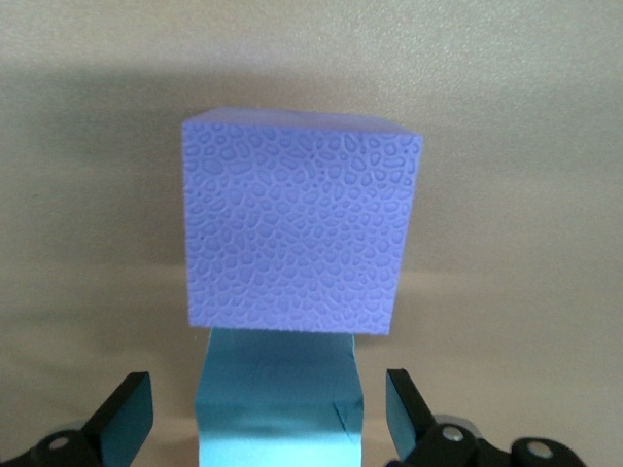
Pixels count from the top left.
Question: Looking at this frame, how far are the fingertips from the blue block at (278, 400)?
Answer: 0.036 m.

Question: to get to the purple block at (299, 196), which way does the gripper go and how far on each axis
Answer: Right 0.011 m, up 0.076 m, back 0.054 m.

